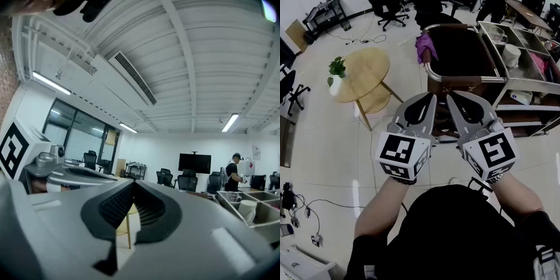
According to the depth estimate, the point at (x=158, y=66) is 1.46 m from the camera.
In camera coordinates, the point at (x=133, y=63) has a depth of 1.49 m.
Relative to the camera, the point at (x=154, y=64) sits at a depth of 1.43 m.
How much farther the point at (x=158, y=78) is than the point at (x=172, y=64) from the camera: 0.41 m.
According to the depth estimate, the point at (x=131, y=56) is 1.32 m from the camera.
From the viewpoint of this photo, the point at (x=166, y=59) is 1.27 m away.
